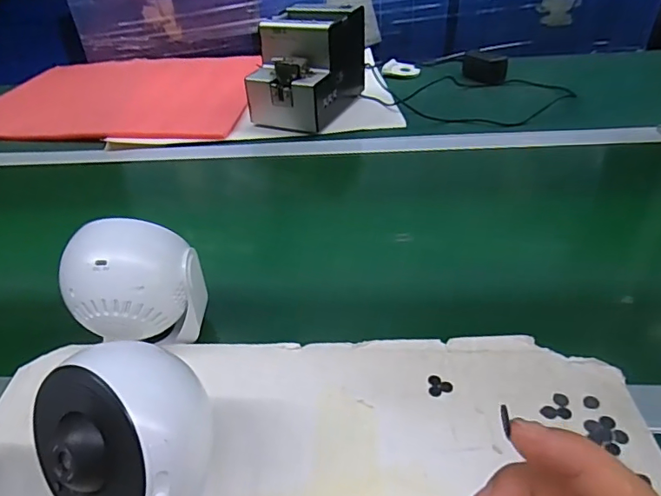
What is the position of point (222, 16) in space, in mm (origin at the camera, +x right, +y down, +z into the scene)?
(-238, -505, 1077)

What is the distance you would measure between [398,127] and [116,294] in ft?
1.83

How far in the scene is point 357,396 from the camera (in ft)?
1.27

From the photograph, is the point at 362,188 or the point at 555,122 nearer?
the point at 555,122

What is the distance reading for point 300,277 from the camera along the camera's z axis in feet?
4.13

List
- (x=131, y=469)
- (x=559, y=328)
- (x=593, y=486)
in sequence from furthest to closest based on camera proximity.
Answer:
(x=559, y=328)
(x=131, y=469)
(x=593, y=486)

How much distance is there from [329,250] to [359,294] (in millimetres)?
135

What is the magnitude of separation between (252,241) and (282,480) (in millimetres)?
930

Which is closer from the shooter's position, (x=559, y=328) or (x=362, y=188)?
(x=559, y=328)

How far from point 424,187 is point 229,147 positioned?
56.3cm

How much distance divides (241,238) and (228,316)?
0.21 metres

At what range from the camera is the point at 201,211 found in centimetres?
123.4

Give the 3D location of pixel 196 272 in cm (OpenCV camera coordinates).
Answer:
(-11.5, 2.1, 41.6)

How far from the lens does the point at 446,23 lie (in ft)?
3.60

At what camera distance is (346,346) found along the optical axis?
1.406 ft

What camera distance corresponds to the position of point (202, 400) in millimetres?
306

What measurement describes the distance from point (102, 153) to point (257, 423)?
0.59 m

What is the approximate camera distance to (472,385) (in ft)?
1.30

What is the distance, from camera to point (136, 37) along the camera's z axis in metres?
1.09

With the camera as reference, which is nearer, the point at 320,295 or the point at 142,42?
the point at 142,42

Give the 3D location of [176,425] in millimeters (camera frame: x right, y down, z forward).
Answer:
(-86, 98, 266)

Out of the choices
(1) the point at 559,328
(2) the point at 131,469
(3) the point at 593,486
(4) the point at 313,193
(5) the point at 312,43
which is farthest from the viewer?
(4) the point at 313,193

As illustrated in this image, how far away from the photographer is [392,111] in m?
0.84
